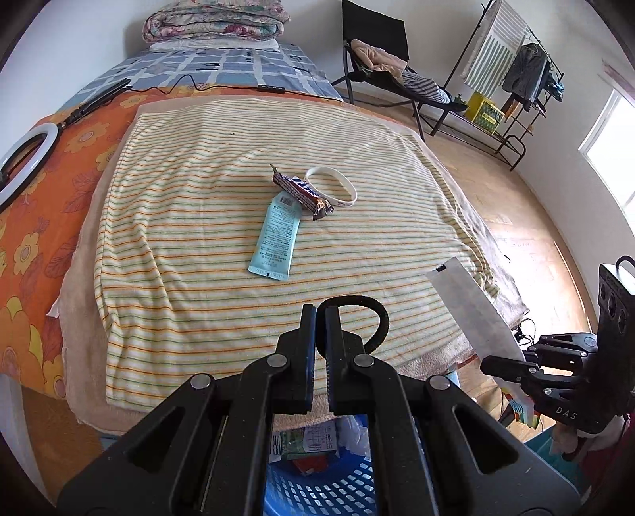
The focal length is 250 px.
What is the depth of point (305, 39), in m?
1.221
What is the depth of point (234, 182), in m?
0.270
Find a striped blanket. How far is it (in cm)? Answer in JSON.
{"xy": [181, 307], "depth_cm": 17.8}
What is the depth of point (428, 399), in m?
0.057
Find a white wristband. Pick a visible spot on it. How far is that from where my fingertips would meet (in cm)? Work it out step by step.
Where the fingertips would meet: pixel (317, 314), depth ≈ 13.1 cm
White wristband: pixel (329, 171), depth ≈ 32.5 cm
Ahead = object depth - fingertip depth = 32.5 - 13.1 = 19.4 cm
Right of the fingertips ≈ 1.6 cm
Down from the fingertips ≈ -14.4 cm
Distance = sqrt(ahead^2 + right^2 + down^2) = sqrt(19.4^2 + 1.6^2 + (-14.4)^2) = 24.2 cm
